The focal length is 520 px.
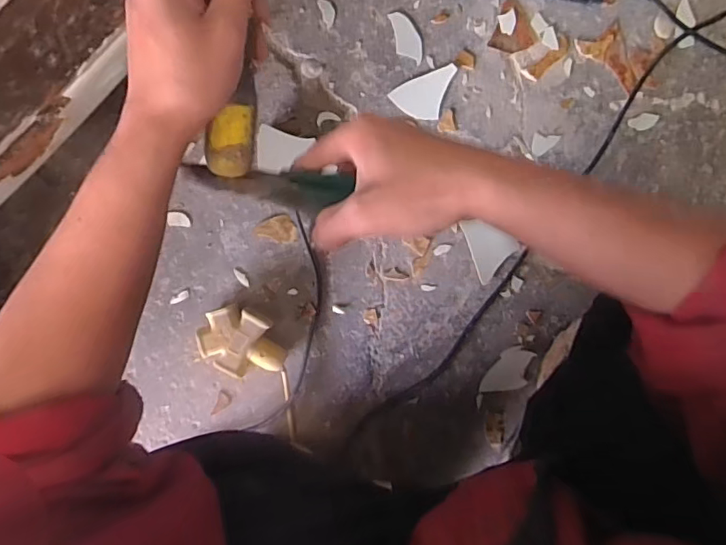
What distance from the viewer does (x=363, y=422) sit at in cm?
72.8

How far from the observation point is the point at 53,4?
1.028 ft

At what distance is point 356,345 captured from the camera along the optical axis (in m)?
0.724

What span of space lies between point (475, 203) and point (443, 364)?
1.566 feet

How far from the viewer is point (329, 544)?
38.6cm

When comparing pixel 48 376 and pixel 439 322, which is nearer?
pixel 48 376

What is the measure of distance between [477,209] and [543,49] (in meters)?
0.532

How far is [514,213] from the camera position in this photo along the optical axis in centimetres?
27.3

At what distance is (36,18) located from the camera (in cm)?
31.3

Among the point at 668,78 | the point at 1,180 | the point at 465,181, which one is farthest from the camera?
the point at 668,78

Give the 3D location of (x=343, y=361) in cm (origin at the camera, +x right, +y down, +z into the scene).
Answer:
(-2.5, 12.1, 72.4)

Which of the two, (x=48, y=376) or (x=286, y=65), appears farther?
(x=286, y=65)

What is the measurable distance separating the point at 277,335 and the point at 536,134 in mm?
449

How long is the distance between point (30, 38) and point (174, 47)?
0.106 m

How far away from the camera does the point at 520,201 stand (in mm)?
268

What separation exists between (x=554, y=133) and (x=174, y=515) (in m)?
0.635

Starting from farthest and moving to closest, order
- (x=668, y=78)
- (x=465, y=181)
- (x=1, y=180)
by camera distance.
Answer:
1. (x=668, y=78)
2. (x=1, y=180)
3. (x=465, y=181)

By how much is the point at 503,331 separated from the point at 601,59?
1.321 feet

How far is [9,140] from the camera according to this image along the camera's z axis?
0.390 m

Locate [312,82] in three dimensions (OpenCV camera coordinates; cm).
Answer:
(-6.7, -25.9, 69.7)

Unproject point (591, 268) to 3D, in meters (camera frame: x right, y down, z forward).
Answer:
(0.125, -0.002, 0.280)

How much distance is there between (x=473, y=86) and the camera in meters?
0.699
